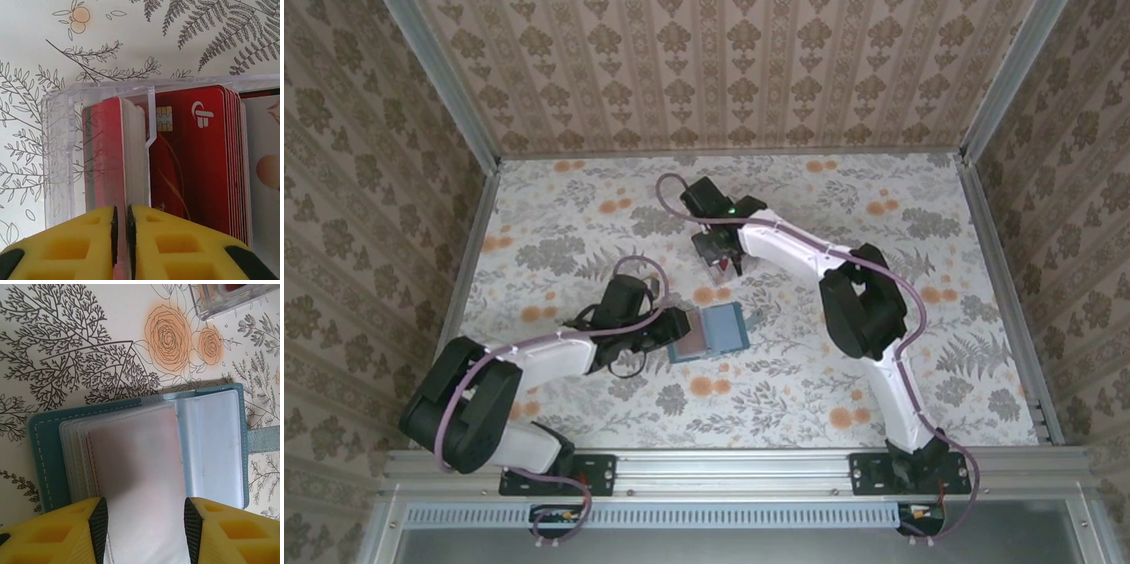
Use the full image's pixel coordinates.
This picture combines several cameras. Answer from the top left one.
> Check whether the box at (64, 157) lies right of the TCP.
No.
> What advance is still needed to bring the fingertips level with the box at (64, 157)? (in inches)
Roughly 2.3 inches.
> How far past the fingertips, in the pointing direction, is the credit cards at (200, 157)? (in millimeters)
Roughly 15 millimeters.
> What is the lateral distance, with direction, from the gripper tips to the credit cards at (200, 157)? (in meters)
Right: 0.029 meters.
